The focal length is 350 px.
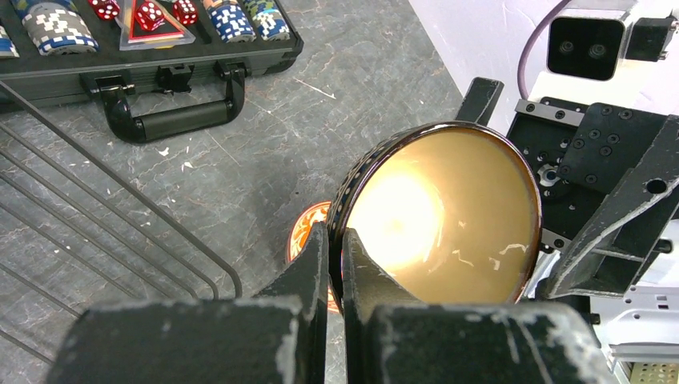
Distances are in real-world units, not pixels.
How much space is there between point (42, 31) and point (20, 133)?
8.8 centimetres

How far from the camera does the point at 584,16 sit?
0.680ft

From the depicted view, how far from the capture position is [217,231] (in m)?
0.350

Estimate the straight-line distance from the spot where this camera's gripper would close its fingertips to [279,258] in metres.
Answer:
0.245

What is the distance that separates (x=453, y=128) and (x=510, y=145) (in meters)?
0.030

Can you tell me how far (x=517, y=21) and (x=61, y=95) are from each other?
713 millimetres

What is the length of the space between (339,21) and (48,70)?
43.5 centimetres

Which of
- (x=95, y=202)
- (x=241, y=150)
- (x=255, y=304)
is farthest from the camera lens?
(x=241, y=150)

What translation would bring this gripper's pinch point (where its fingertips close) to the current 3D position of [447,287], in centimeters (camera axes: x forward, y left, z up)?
(3.6, -5.7, -3.2)

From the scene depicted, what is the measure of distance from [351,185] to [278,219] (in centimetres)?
27.2

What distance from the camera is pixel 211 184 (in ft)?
1.194

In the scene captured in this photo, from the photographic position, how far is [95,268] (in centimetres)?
27.1

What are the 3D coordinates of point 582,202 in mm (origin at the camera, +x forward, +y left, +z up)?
(221, -153, -6)

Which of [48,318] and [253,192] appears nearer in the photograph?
[48,318]

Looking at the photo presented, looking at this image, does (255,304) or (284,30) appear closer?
(255,304)

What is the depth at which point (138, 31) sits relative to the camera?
1.031 feet

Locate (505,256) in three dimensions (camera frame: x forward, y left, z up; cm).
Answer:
(18.0, -8.4, -3.3)

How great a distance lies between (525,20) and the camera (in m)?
0.640

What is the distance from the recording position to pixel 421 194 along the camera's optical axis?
0.187 metres

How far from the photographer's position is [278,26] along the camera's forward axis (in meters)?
0.398

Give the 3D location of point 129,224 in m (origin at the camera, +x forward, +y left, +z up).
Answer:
(0.309, 0.194, -0.028)

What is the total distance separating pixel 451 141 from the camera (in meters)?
0.160

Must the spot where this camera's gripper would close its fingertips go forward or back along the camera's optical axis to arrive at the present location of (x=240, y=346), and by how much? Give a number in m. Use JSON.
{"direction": "back", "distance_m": 0.118}

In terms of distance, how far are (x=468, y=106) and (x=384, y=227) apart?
12.3 cm

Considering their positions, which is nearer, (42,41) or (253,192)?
(42,41)

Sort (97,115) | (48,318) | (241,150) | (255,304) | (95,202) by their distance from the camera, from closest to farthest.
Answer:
(255,304) < (48,318) < (95,202) < (97,115) < (241,150)

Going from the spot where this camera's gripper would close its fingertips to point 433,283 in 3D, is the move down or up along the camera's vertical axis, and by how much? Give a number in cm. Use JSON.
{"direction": "down", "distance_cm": 3.1}
